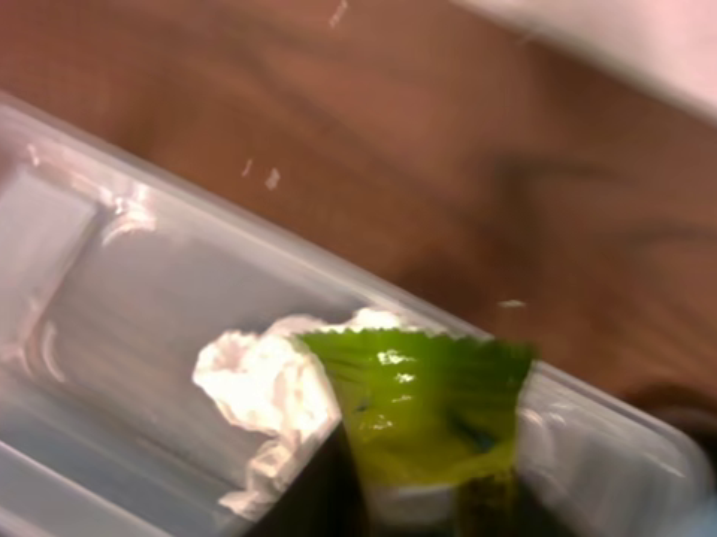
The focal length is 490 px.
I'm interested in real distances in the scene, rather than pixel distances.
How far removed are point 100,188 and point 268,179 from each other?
0.335ft

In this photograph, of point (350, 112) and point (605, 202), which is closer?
point (605, 202)

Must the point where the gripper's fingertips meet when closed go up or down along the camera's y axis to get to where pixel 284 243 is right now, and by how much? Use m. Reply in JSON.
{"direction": "up", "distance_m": 0.049}

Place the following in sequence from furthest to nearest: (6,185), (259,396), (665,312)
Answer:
1. (6,185)
2. (665,312)
3. (259,396)

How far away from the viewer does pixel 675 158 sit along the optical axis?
0.29 m

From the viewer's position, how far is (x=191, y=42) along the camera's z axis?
330 millimetres

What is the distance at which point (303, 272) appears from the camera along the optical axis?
28.8 centimetres

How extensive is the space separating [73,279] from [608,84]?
0.35 metres

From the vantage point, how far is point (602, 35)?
0.28 metres

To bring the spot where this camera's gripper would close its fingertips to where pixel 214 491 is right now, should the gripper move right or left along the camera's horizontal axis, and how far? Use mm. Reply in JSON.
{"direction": "left", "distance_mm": 85}

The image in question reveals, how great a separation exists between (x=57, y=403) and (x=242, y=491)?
11.7cm

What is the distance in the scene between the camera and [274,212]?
11.90 inches

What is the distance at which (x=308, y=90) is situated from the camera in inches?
12.46

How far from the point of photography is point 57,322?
29.7cm

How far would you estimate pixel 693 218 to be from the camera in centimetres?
27.9

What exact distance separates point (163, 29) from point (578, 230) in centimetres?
30.0

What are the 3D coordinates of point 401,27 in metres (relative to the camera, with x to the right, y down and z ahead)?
(0.029, -0.160, 0.319)

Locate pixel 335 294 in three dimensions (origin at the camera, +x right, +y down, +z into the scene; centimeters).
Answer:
(-1.3, 1.5, 28.5)

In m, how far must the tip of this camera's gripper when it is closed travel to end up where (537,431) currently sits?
0.20

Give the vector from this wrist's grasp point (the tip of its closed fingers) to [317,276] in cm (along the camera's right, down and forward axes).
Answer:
(-3.1, -2.9, 19.2)

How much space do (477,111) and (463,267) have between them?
0.10 m

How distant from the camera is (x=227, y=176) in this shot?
0.31 m

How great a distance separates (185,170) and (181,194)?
0.02 meters

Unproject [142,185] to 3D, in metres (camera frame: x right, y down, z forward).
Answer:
(-0.130, -0.050, 0.306)

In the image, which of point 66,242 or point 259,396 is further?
point 66,242

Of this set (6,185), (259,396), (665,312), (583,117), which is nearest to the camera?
(259,396)

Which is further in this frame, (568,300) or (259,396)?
(568,300)
